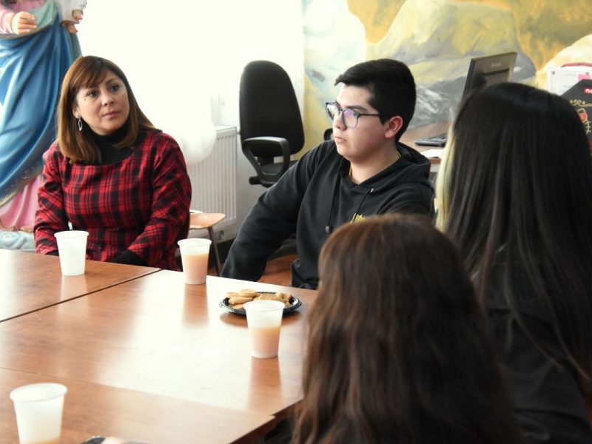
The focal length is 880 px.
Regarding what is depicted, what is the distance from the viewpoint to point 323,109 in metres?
5.44

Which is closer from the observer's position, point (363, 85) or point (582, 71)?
point (363, 85)

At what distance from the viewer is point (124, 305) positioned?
198 centimetres

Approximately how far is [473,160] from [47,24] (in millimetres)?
2789

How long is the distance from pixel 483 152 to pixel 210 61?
149 inches

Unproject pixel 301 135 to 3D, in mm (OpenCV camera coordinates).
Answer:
(32, -501, 5098)

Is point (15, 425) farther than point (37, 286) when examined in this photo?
No

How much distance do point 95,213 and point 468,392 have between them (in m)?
2.02

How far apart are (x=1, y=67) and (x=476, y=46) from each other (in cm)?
262

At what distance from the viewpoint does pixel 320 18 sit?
5401 millimetres

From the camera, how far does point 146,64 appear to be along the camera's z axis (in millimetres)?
4400

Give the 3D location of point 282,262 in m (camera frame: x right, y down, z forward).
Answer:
(-0.08, 0.24, 5.19)

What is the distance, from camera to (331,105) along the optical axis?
8.23 feet

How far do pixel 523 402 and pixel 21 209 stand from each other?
3.03 meters

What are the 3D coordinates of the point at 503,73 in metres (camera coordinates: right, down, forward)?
(0.94, -0.67, 3.97)

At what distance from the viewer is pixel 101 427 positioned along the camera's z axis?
1335 millimetres

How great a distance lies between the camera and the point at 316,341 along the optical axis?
38.2 inches

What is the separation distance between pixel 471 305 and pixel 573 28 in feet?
13.5

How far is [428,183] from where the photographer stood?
7.98 ft

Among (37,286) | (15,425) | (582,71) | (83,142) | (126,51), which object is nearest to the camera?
(15,425)

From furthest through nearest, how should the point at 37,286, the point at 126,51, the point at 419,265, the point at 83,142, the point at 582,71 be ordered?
1. the point at 126,51
2. the point at 582,71
3. the point at 83,142
4. the point at 37,286
5. the point at 419,265

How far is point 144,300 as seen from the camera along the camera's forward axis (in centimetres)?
201

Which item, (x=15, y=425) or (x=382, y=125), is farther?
(x=382, y=125)
